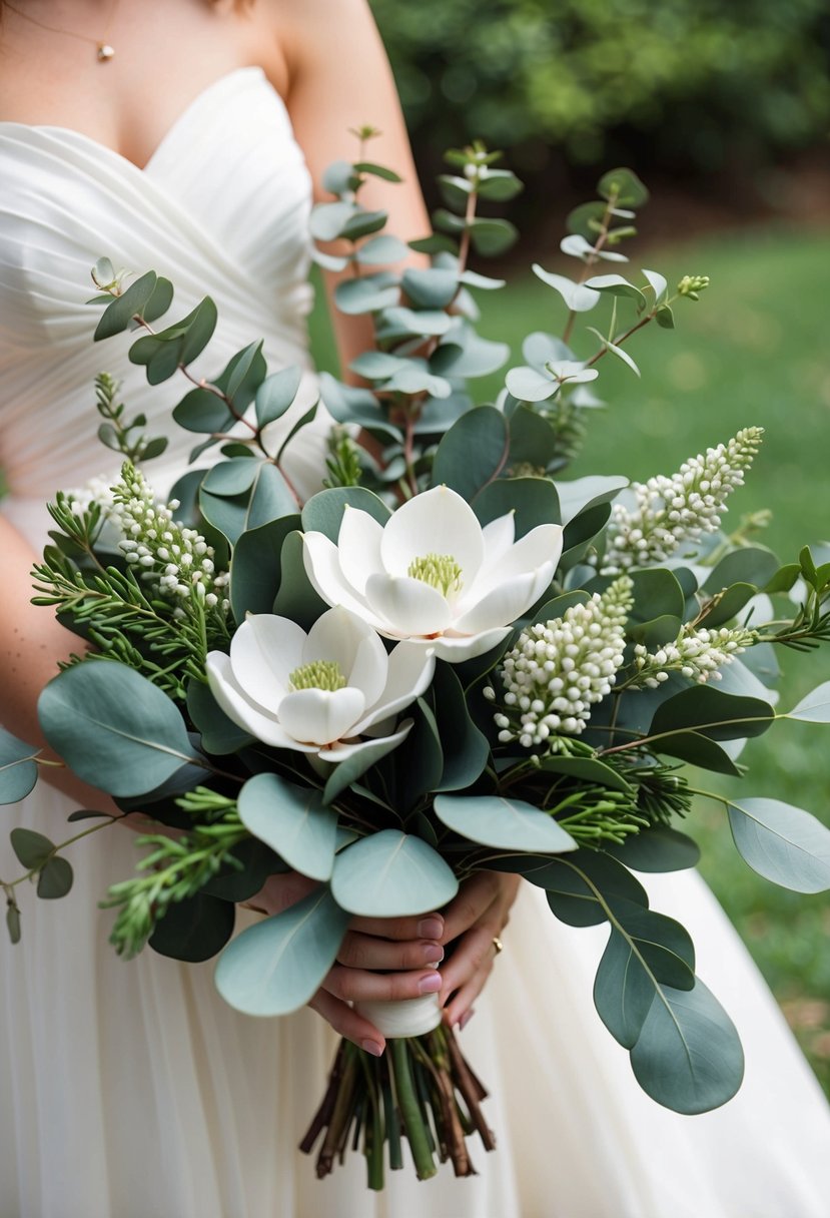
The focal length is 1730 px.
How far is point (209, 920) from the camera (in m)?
0.763
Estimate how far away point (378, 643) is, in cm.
69.2
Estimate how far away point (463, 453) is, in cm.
80.2
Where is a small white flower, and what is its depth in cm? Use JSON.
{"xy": [435, 571], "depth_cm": 70.9}
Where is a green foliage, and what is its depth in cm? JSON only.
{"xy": [114, 727], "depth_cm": 68.7}
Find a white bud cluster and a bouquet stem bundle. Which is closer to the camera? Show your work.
White bud cluster: pixel (563, 669), depth ≈ 69.4 cm
Bouquet stem bundle: pixel (399, 1106), depth ≈ 84.9 cm
Compare the depths: 69.4 < 84.9
Closer to the camera: white bud cluster
